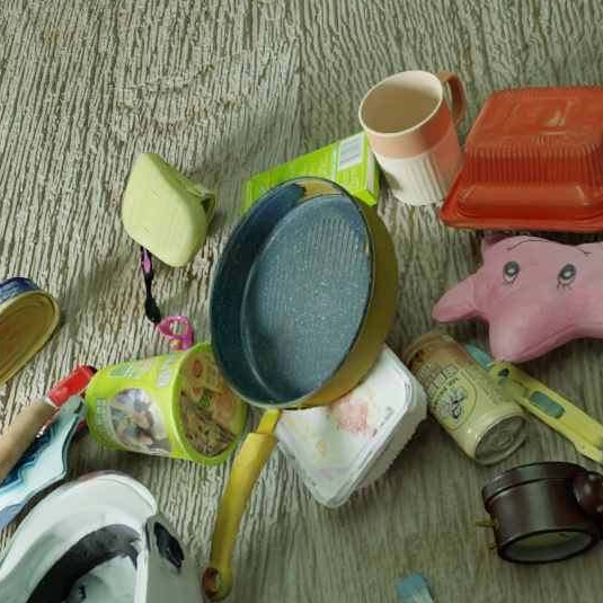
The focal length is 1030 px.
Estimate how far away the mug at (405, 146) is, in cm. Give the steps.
Endpoints: (411, 70), (411, 205)
Physical size ≈ 13.3 cm
Apparent size = 205 - 70 = 135 px
Depth = focal length × physical size / apparent size = 1030 × 13.3 / 135 = 101.5 cm
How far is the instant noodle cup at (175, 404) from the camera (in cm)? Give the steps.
Endpoints: (86, 404), (245, 404)
Physical size ≈ 14.8 cm
Apparent size = 245 - 86 = 159 px
Depth = focal length × physical size / apparent size = 1030 × 14.8 / 159 = 95.9 cm
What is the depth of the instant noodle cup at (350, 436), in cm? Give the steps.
Endpoints: (296, 473), (421, 384)
Physical size ≈ 13.2 cm
Apparent size = √((421 - 296)² + (473 - 384)²) = 153 px
Depth = focal length × physical size / apparent size = 1030 × 13.2 / 153 = 88.9 cm
